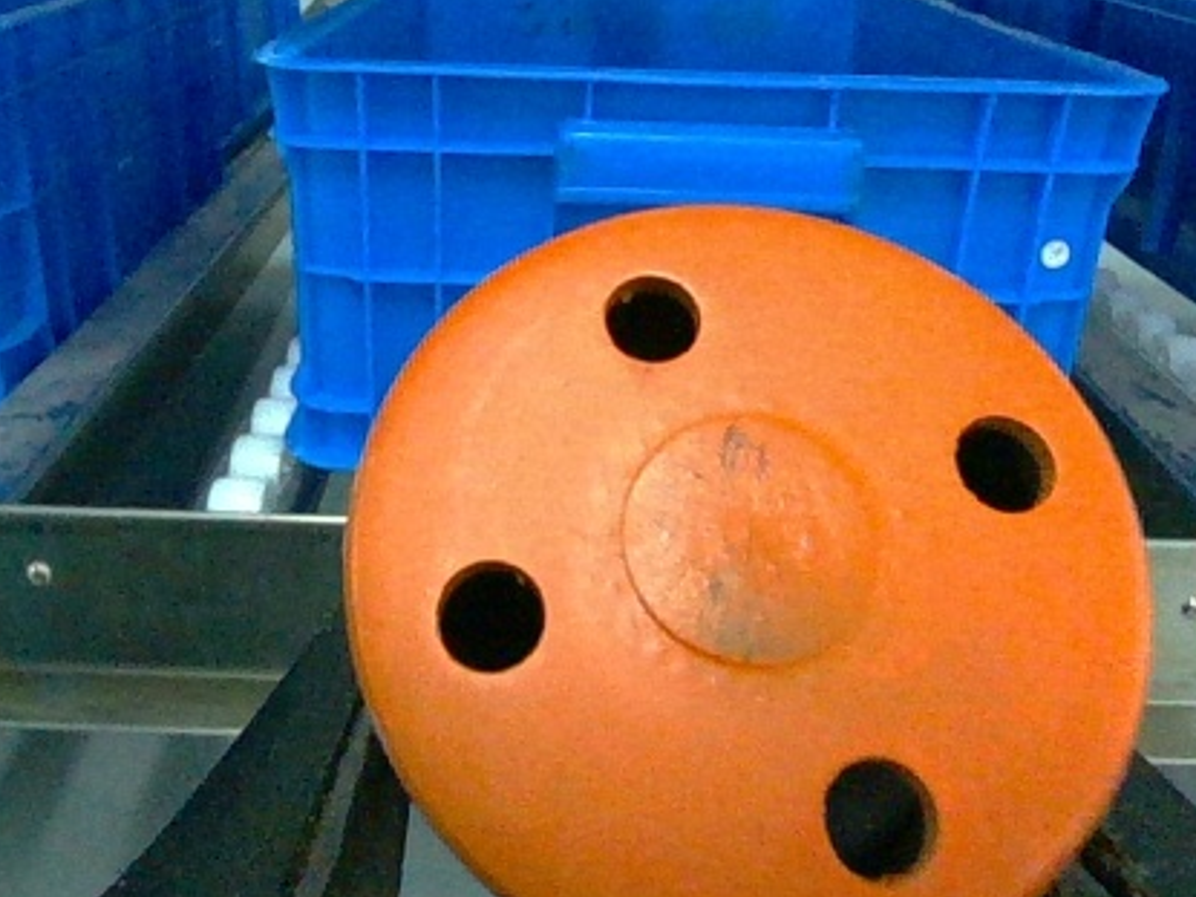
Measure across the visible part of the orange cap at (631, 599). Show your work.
True span ~ 4.7 cm
Opposite edges: (350, 599), (1148, 599)
Span in pixels = 1148 - 350 = 798 px
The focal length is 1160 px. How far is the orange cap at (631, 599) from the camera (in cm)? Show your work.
Depth = focal length * true span / span in pixels = 1160 * 4.7 / 798 = 6.8 cm
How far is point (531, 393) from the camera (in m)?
0.068
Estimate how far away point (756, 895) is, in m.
0.063
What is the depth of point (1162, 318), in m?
0.671
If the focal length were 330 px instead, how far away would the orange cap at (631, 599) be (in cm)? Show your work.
Depth = focal length * true span / span in pixels = 330 * 4.7 / 798 = 1.9 cm
